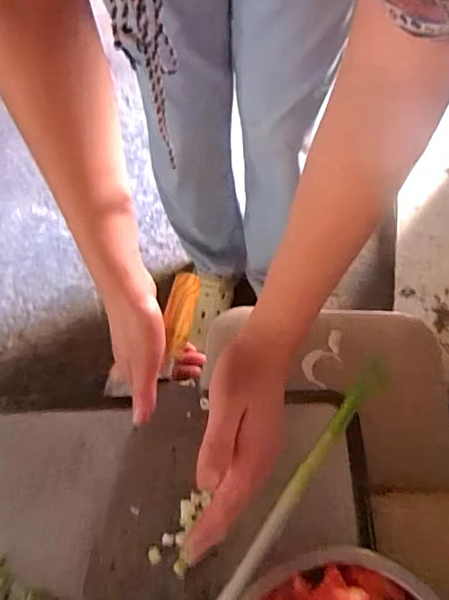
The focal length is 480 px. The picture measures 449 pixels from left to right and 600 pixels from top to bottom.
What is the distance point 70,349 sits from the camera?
3.408 feet

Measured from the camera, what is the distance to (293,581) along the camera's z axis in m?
0.34

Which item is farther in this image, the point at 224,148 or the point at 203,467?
the point at 224,148

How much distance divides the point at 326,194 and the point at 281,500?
10.29 inches

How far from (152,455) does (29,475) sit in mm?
110

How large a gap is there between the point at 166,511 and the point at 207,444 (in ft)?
0.44

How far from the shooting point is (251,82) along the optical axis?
61.7 cm

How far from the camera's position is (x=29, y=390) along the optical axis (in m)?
0.99

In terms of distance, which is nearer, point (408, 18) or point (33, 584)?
point (408, 18)

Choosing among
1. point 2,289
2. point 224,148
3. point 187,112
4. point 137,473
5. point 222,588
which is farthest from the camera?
point 2,289

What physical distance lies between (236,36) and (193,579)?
59.1 cm

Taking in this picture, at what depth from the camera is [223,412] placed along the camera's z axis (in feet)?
1.05

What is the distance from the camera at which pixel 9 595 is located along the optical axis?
389mm

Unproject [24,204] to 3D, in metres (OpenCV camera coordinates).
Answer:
(-0.484, -0.229, 1.193)

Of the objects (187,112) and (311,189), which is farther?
(187,112)

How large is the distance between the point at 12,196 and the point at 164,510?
1.01m

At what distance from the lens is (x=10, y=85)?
0.34 metres

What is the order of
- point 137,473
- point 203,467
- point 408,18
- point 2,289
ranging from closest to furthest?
point 408,18 < point 203,467 < point 137,473 < point 2,289

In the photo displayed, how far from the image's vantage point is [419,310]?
3.320 ft

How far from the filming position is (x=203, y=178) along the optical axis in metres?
0.74

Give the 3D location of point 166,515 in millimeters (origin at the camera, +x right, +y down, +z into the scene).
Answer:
(-50, 185, 412)

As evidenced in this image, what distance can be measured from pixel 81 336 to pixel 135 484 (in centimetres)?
67.5

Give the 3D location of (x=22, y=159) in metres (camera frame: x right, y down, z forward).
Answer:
(-0.497, -0.344, 1.219)
